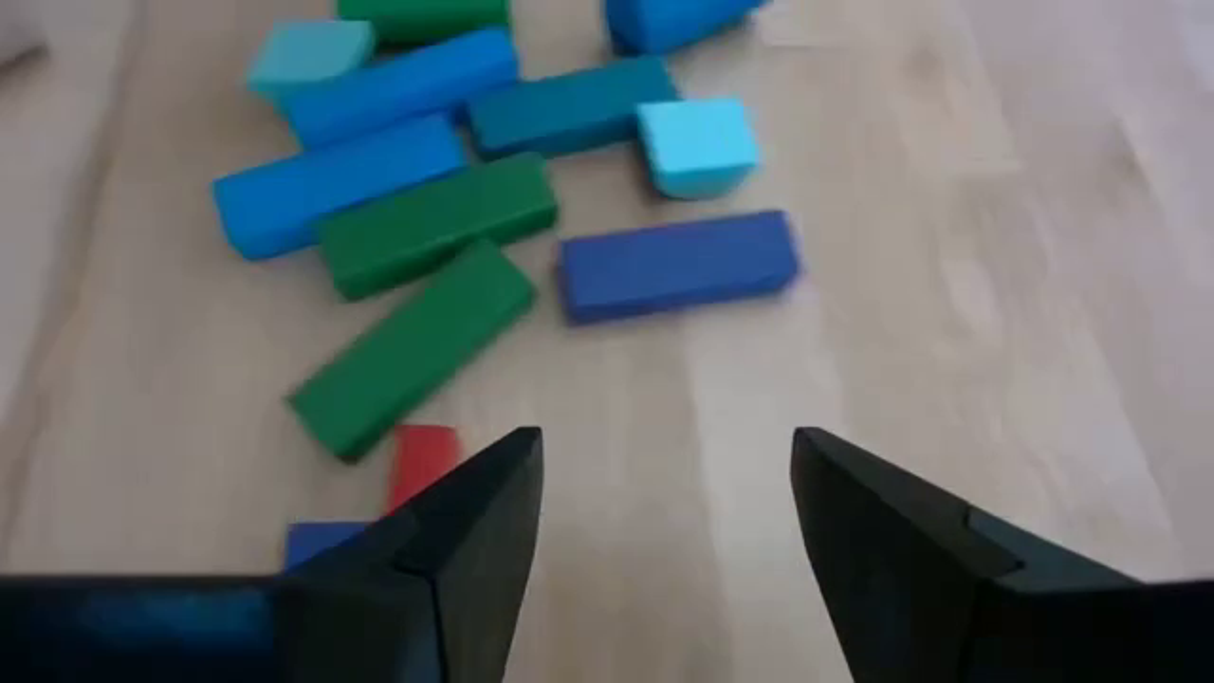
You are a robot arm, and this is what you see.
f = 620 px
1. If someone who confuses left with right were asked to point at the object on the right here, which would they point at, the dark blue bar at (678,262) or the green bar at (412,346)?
The green bar
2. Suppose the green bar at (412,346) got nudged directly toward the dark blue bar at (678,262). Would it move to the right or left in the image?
Right
